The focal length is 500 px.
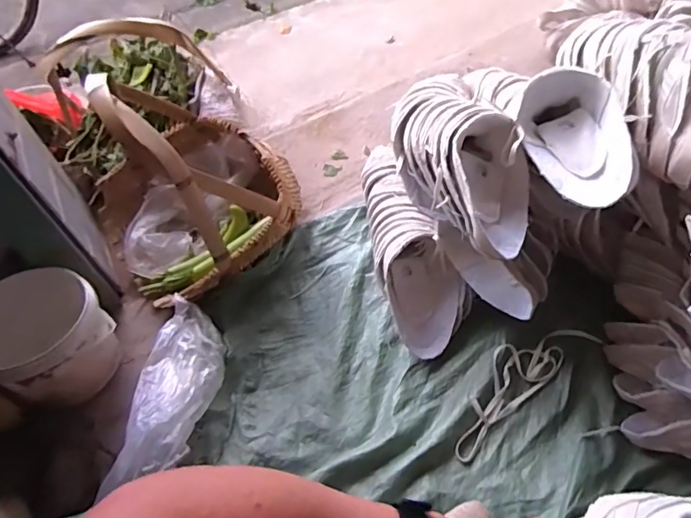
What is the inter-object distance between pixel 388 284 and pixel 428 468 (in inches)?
12.57

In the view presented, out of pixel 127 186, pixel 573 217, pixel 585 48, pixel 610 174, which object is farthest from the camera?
pixel 127 186

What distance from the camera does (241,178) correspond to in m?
1.213

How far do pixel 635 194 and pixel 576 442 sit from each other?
43.8cm

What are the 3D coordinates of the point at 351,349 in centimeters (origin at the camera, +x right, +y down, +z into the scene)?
(1.6, 17.1, 97.4)

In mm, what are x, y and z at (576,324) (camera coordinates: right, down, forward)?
(527, 148, 1087)

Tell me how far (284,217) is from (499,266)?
0.433 m

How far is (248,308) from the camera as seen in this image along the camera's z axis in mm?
1060

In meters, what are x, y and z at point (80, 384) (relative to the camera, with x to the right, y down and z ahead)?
(-0.466, 0.220, 0.968)

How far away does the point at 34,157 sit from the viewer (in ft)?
3.271

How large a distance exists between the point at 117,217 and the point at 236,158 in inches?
11.72

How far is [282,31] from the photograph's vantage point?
1.972 m

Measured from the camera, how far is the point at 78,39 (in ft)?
3.683

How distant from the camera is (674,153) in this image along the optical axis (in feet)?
2.138

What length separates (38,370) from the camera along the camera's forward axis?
851mm

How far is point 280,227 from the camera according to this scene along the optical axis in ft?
3.340

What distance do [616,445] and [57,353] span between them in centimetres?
90.9

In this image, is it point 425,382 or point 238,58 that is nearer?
point 425,382

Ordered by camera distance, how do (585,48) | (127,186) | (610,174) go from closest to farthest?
(610,174) → (585,48) → (127,186)

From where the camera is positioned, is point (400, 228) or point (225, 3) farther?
point (225, 3)

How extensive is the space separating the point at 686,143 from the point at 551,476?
549 millimetres

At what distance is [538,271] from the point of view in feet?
2.784

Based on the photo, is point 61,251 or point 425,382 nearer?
point 425,382
